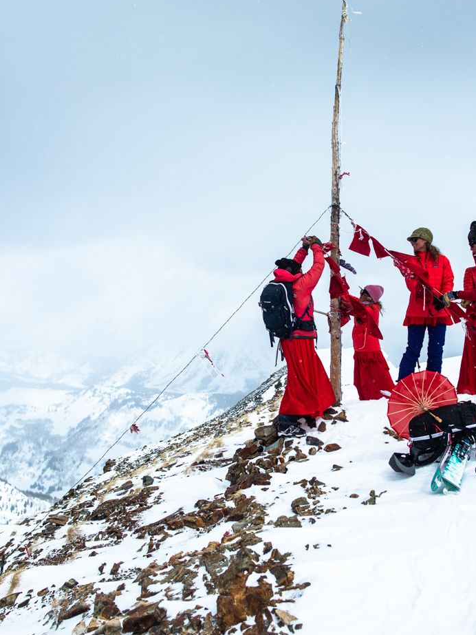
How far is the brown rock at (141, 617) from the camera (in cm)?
351.4
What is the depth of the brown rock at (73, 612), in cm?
418.4
